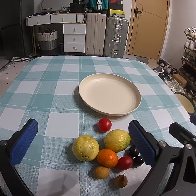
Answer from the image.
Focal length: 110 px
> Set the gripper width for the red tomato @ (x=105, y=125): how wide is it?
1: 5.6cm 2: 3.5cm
2: 3.5cm
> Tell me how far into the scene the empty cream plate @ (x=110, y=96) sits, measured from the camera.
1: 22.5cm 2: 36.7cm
2: 36.7cm
